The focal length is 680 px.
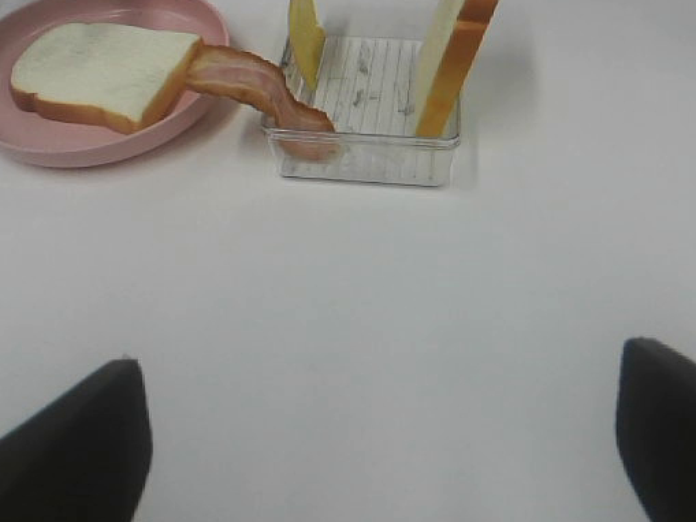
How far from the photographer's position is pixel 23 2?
0.623 metres

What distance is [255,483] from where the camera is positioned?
348mm

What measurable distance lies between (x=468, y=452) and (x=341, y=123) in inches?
10.29

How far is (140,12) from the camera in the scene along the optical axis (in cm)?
58.5

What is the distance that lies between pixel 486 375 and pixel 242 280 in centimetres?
15.6

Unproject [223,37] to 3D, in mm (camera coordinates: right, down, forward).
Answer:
(-97, -175, 531)

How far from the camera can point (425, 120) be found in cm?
46.3

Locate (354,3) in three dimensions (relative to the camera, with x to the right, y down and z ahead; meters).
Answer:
(0.006, -0.211, 0.550)

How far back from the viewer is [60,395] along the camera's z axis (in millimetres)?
384

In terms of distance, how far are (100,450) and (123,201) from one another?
38.8cm

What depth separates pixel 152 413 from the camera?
14.72 inches

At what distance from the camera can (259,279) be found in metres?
0.423

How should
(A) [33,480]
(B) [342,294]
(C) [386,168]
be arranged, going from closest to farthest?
(A) [33,480], (B) [342,294], (C) [386,168]

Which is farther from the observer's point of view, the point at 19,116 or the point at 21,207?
the point at 19,116

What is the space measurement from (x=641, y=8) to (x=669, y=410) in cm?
56.7

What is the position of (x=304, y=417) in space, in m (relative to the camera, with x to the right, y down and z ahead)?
(-0.023, 0.082, 0.367)

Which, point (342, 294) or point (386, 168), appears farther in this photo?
point (386, 168)

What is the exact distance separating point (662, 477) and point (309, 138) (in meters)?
0.357

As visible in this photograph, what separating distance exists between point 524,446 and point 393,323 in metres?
0.097

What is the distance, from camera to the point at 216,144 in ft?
1.636

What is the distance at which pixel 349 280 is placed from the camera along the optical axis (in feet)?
1.373

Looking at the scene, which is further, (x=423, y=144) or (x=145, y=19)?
(x=145, y=19)

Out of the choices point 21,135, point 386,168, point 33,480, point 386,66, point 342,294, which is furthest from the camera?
point 386,66
